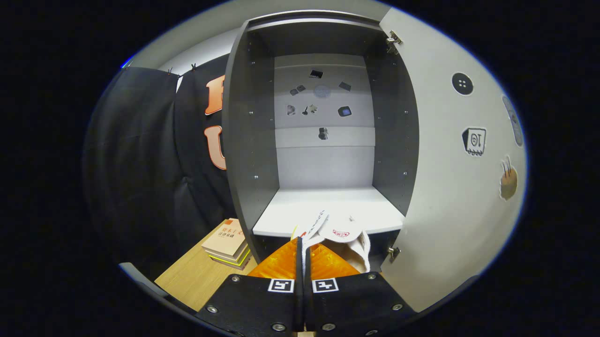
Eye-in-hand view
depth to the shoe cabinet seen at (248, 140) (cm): 30.3
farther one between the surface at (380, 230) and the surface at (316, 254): surface at (380, 230)
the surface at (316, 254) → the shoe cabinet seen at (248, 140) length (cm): 28.1
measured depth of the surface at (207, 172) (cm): 83.5
